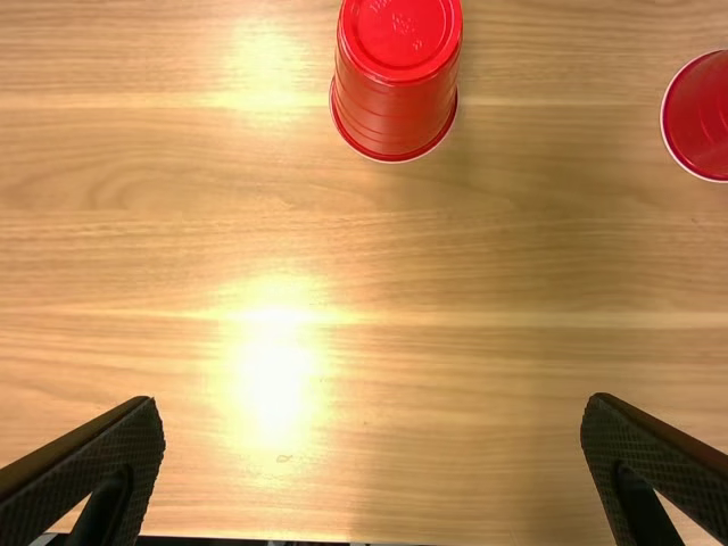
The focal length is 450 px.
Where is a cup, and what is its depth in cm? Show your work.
Pixel: (694, 116)
Endpoints: (694, 59), (694, 174)
Size in pixels = 174 - 59 = 115 px
Actual size ≈ 8.4 cm
Distance from the camera = focal length × actual size / size in pixels = 450 × 8.4 / 115 = 32.9 cm
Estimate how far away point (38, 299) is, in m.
0.346
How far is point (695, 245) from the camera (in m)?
0.333
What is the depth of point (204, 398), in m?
0.346
